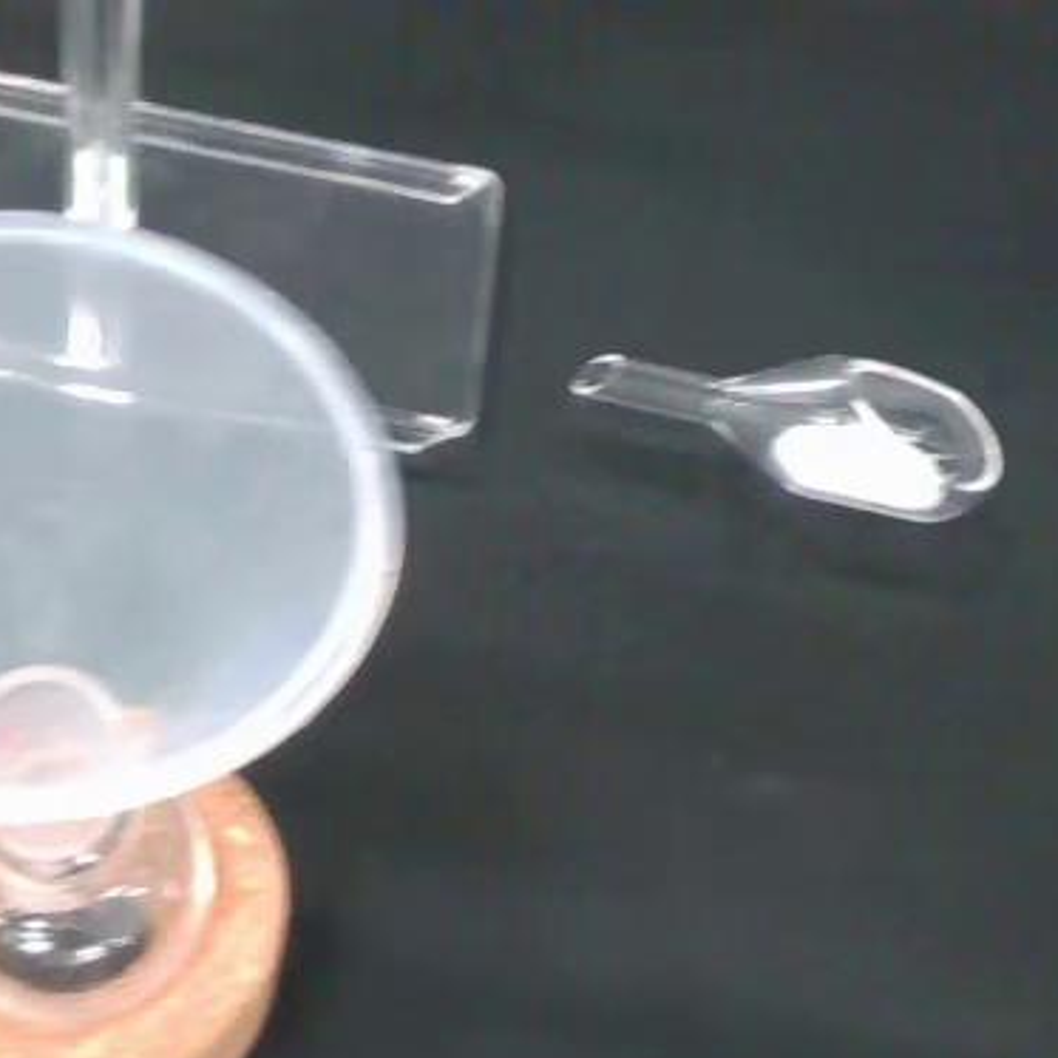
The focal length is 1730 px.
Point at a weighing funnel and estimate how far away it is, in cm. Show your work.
Pixel: (809, 432)
Edges: (587, 366), (1002, 470)
Size in pixels = √((1002 − 587)² + (470 − 366)²) = 428 px
Actual size ≈ 11.7 cm
Distance = focal length × actual size / size in pixels = 1730 × 11.7 / 428 = 47.3 cm
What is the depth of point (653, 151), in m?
0.532
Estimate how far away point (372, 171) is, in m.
0.505
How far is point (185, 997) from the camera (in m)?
0.333
